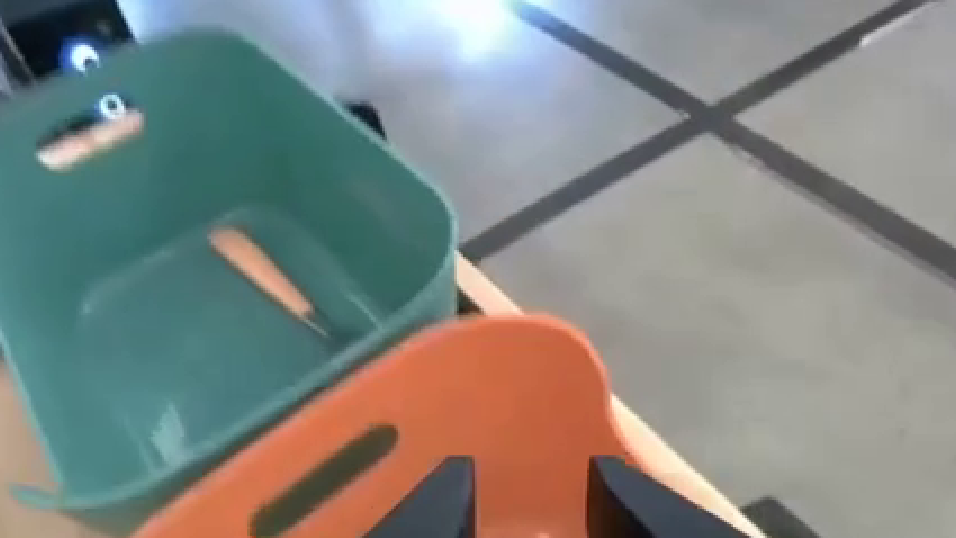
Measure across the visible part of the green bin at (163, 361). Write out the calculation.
Physical size ≈ 19.5 cm
Opposite edges: (6, 355), (352, 120)
Apparent size = sqrt((352 - 6)^2 + (355 - 120)^2) = 418 px
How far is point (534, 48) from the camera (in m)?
2.12
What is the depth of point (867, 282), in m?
1.43
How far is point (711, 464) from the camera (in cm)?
125.5
